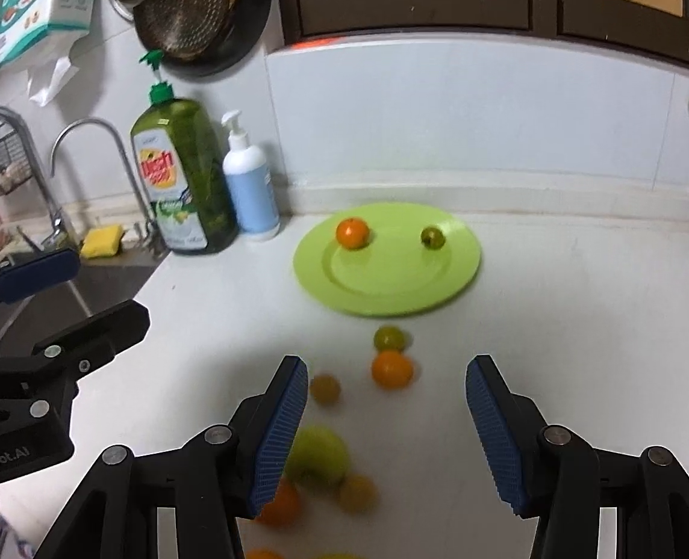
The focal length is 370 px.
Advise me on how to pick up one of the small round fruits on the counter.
Close the gripper gently around its sides so it doesn't get squashed or roll away.
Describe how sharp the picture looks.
The picture is somewhat soft and blurry, with little fine detail.
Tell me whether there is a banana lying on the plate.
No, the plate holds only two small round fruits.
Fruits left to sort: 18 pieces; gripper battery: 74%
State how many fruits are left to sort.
There are 18 pieces of fruit left to sort.
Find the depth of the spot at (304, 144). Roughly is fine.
518 millimeters
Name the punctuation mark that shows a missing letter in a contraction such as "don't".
The apostrophe
